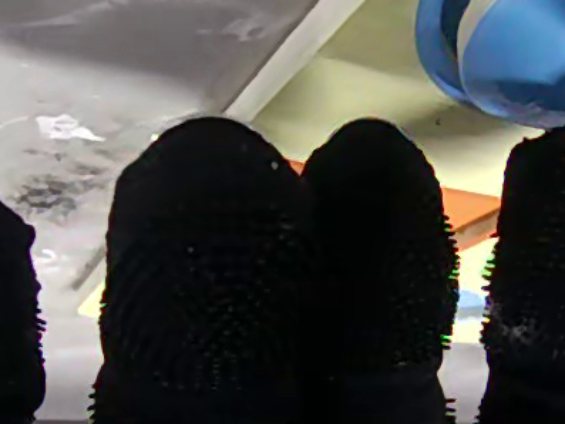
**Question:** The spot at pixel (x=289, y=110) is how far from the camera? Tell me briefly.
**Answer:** 11.0cm from the camera.

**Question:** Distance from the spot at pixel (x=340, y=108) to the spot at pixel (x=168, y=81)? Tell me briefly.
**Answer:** My estimate is 2.4cm.

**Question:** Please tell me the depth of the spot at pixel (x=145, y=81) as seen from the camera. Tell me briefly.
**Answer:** Depth: 10.6cm.

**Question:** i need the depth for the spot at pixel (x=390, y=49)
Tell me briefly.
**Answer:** Maybe 9.6cm.

